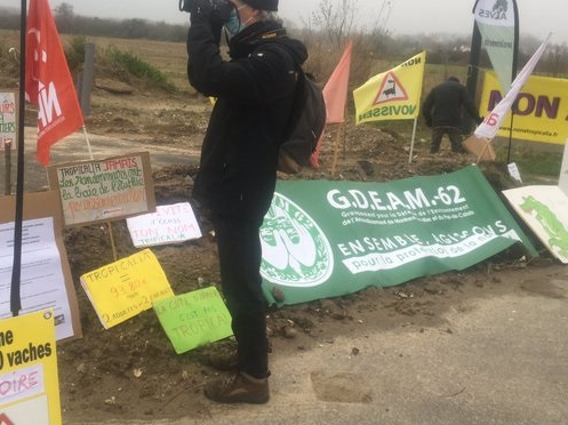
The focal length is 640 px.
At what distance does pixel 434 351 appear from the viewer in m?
4.04

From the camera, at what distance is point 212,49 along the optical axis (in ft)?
8.80

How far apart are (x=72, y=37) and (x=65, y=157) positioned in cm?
1447

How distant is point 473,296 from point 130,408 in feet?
9.70

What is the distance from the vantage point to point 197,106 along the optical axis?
63.2 feet

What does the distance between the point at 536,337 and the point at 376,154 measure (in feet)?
21.1

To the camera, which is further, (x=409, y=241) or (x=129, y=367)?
(x=409, y=241)

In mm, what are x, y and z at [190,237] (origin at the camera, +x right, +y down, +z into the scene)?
(-698, 182, 4740)

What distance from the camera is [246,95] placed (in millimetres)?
2668

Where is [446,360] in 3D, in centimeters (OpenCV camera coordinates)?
(99, 90, 392)

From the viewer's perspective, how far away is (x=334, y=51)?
18197 millimetres

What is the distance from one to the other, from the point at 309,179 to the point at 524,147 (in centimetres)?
1037

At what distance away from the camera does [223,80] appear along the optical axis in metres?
2.62

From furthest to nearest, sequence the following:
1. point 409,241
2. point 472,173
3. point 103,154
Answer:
point 103,154 → point 472,173 → point 409,241

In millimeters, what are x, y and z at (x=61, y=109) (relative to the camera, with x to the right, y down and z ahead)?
(-1193, -554, 3377)

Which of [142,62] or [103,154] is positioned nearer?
[103,154]

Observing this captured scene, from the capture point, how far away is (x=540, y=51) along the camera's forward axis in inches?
268

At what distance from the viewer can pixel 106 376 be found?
3.38 m

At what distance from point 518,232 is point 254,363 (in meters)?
3.77

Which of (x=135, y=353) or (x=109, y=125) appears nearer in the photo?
(x=135, y=353)

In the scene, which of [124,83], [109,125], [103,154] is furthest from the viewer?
[124,83]

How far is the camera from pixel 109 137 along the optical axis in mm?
12511

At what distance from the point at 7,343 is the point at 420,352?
104 inches
